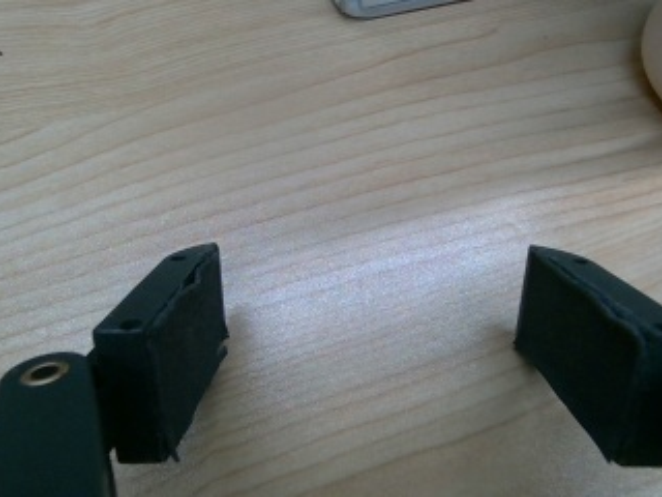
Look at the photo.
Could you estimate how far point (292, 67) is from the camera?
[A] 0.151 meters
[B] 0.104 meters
A
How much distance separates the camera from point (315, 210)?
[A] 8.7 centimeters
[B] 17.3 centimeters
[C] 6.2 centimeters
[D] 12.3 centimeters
D
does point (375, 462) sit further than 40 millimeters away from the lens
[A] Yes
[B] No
A
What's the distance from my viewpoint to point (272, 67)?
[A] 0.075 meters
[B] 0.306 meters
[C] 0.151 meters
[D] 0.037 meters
C
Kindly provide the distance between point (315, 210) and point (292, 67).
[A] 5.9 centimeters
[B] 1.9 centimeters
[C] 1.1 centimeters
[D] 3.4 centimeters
A
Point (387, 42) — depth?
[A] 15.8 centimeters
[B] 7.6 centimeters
A
